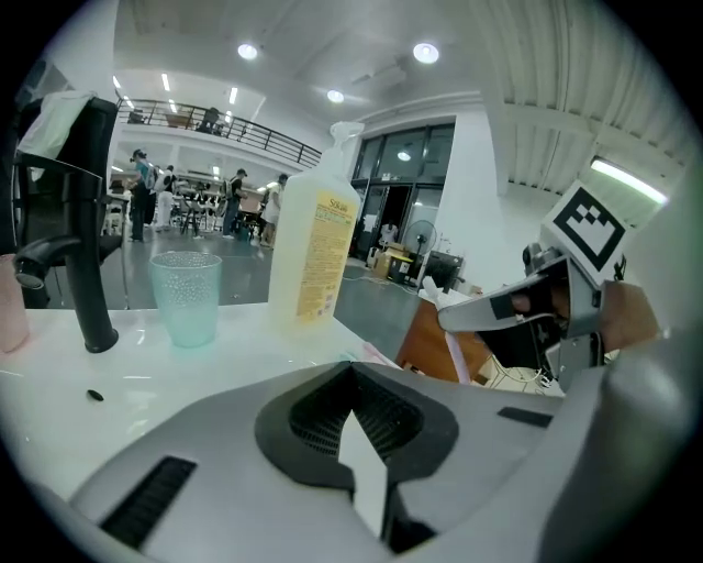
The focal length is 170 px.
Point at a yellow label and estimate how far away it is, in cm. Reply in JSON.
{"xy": [335, 213], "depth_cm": 20.3}
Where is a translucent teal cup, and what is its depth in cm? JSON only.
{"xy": [196, 268], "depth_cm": 12.3}
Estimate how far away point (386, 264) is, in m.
3.70
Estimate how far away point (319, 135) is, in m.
4.92
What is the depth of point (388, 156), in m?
4.47
